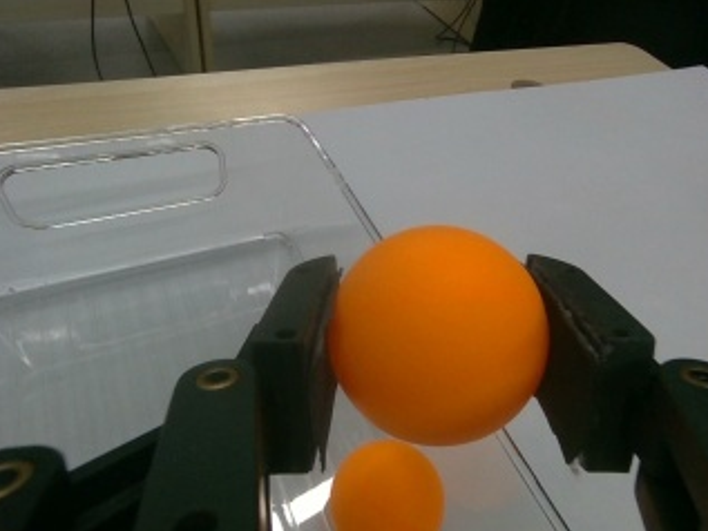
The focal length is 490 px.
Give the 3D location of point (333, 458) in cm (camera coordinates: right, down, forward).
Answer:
(-0.8, 8.1, 20.4)

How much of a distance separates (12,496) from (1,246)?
0.683 feet

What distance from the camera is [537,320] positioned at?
0.240ft

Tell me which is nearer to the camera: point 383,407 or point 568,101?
point 383,407

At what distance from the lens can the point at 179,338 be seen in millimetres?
232

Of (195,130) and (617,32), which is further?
(617,32)

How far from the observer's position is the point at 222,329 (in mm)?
238

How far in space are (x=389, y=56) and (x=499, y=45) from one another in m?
0.552

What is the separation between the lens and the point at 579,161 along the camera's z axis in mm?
378

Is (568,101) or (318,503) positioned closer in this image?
(318,503)

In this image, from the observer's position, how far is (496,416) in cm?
7.7

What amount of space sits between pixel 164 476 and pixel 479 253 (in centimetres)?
5.1

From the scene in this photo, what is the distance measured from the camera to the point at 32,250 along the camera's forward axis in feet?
0.755

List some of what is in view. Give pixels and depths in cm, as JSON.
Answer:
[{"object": "held ball", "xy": [438, 333], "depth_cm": 7.0}, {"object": "bin floor", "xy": [112, 342], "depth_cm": 22.6}]

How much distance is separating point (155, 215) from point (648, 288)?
0.959ft

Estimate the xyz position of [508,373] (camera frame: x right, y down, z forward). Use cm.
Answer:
(2.4, 1.7, 7.5)

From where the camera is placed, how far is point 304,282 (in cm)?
9.1

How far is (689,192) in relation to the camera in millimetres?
374
